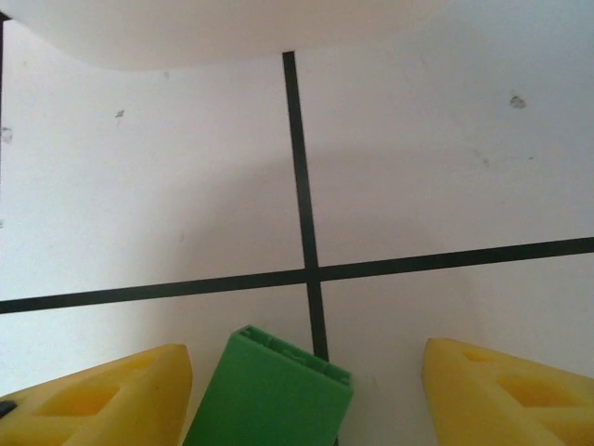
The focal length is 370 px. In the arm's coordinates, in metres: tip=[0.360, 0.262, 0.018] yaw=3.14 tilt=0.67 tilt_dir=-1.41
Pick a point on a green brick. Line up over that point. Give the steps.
Green brick: at (270, 394)
Going straight down, the gripper lands at: (304, 362)
Error right in the image ≈ -0.006 m
Error up in the image ≈ -0.004 m
Image right, in the arm's axes = (cos(yaw), sin(yaw)) = (cos(3.14), sin(3.14)) = (-1.000, 0.002)
Image up, in the arm's axes = (-sin(yaw), cos(yaw)) = (-0.002, -1.000)
Move = error right × image right + error up × image up = -0.006 × (-1.000, 0.002) + (-0.004) × (-0.002, -1.000) = (0.006, 0.004) m
Goal = tip + move = (0.360, 0.262) + (0.006, 0.004) = (0.366, 0.266) m
Distance to move = √(0.006² + 0.004²) = 0.007 m
Lined up already (within 0.02 m)? 0.007 < 0.02, so yes
